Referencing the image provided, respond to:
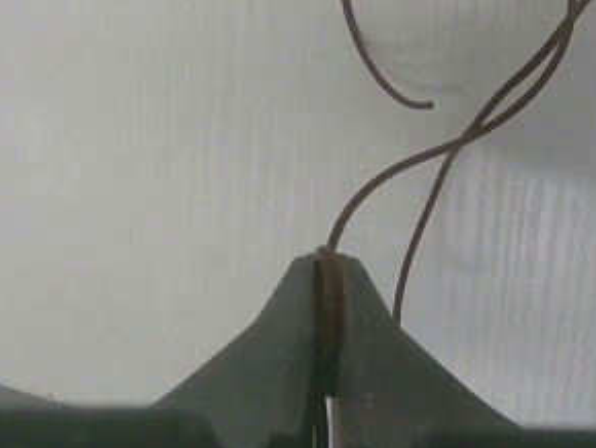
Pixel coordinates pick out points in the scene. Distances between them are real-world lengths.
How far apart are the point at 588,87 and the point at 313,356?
11.8 centimetres

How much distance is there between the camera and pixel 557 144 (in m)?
0.20

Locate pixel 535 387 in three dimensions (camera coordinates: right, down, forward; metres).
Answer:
(0.068, 0.046, 0.230)

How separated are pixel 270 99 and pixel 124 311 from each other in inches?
3.74

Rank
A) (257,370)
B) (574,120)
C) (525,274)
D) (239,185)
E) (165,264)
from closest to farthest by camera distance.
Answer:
1. (257,370)
2. (574,120)
3. (525,274)
4. (239,185)
5. (165,264)

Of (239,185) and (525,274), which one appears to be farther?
(239,185)

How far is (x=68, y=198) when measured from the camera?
269mm

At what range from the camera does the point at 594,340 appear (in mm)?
217

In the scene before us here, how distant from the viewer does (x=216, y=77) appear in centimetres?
23.3

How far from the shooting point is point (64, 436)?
0.04 meters

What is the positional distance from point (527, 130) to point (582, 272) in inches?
1.62

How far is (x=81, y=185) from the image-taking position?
10.45 inches

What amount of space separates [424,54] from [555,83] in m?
0.03

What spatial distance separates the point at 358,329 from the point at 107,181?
0.17m

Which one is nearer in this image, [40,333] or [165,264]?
[165,264]

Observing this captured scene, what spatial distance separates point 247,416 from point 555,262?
0.15 metres

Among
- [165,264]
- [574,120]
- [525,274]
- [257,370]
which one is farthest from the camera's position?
[165,264]

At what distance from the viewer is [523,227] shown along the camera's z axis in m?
0.21

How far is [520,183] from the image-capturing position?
0.21 metres

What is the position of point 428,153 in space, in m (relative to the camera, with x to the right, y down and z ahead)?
(0.036, -0.020, 0.215)

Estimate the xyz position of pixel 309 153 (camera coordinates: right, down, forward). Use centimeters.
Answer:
(0.4, -2.1, 23.1)

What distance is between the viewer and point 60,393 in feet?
0.99

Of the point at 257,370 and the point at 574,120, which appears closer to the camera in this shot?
the point at 257,370
